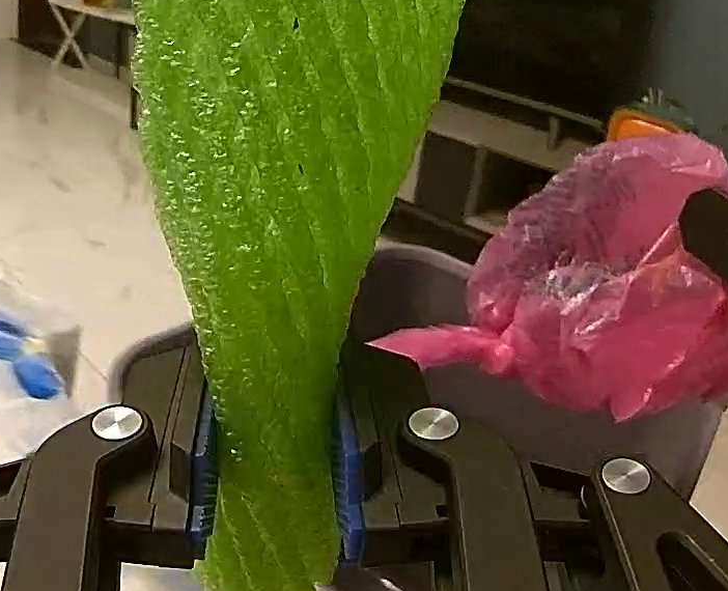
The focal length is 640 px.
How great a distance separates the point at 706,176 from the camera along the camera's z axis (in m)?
0.160

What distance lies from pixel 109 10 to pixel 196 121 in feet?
8.711

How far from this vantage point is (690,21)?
1.320 meters

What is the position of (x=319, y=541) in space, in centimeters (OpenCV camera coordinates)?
(-0.7, 4.5, 10.9)

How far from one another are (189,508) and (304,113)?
5.4cm

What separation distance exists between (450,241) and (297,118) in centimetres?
164.1

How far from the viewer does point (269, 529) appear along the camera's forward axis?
4.15 inches

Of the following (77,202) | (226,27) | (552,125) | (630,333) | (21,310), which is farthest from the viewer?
(77,202)

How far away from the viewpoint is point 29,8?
3.498 metres

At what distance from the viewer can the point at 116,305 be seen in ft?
4.251

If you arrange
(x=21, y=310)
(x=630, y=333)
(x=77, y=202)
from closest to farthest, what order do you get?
(x=630, y=333) → (x=21, y=310) → (x=77, y=202)

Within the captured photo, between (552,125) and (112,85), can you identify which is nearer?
(552,125)

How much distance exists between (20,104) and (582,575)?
2.892 m

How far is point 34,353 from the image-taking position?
1.064 ft

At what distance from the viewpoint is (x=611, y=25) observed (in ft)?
4.281

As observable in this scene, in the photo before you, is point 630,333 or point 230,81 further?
point 630,333

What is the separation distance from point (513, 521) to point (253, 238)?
0.051 metres

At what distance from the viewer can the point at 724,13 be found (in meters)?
1.259

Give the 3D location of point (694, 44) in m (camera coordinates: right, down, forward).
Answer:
(0.847, -0.566, 1.335)

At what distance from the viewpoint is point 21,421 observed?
259 millimetres

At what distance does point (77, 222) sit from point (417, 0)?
66.64 inches

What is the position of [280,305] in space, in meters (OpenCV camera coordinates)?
(-0.012, 0.001, 0.090)

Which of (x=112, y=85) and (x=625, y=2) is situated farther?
(x=112, y=85)
